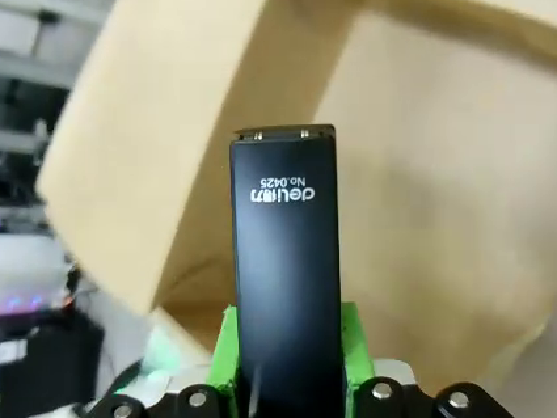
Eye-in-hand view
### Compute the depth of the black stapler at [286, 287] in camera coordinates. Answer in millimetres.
In this image, the depth of the black stapler at [286, 287] is roughly 129 mm.

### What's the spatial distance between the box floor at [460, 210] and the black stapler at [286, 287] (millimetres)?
Measured point to point, the box floor at [460, 210] and the black stapler at [286, 287] are 161 mm apart.

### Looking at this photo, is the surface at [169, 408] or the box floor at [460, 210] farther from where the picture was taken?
Between the surface at [169, 408] and the box floor at [460, 210], the object deeper in the scene is the box floor at [460, 210].

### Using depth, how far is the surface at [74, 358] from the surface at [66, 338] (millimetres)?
In the real scene, the surface at [74, 358] and the surface at [66, 338] are separated by 100 mm, point to point.

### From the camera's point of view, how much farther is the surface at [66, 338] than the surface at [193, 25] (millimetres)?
Relative to the surface at [193, 25], the surface at [66, 338] is further back by 1414 mm.

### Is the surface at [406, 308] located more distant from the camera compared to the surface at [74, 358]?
No.

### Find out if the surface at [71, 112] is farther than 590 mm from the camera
No.

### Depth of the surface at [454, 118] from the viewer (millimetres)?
The distance from the camera to the surface at [454, 118] is 258 mm.

